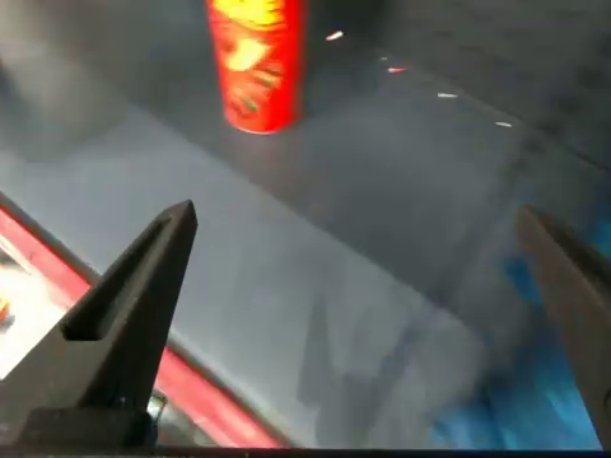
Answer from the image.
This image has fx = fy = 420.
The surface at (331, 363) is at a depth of 28.3 centimeters.
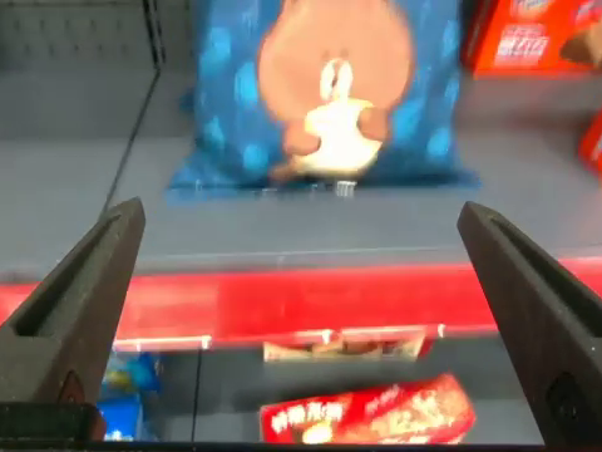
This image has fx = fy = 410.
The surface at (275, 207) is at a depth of 25.1 centimeters.
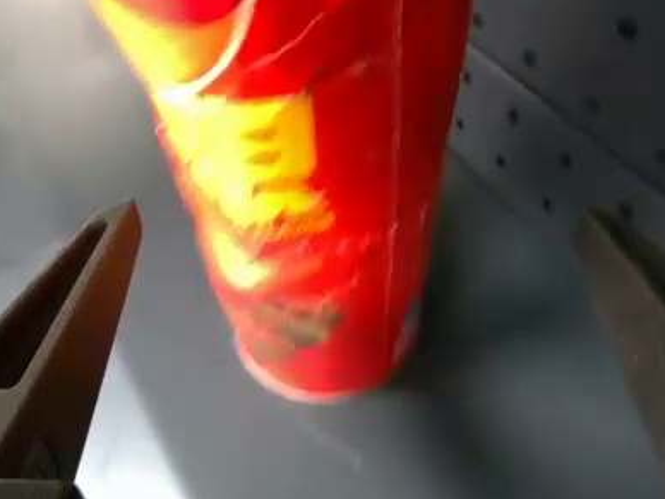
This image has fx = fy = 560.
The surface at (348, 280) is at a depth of 12.9 centimeters.
